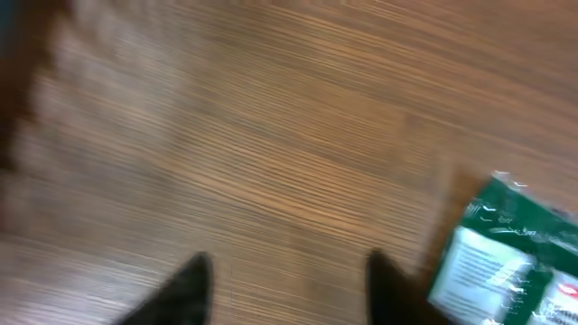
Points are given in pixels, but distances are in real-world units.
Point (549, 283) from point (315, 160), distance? 194mm.
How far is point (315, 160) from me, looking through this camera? 209mm.
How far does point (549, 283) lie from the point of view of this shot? 212mm.
